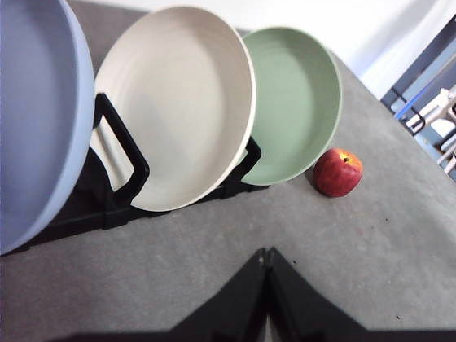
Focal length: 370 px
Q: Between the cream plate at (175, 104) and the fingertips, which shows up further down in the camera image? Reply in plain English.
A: The fingertips are further down in the camera image.
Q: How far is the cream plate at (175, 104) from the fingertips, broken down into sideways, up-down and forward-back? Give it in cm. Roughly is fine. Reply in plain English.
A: Roughly 10 cm to the left, 1 cm up and 29 cm forward.
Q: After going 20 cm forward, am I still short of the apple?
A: Yes.
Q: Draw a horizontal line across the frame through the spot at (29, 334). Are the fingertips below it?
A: No.
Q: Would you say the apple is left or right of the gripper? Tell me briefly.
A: The apple? right.
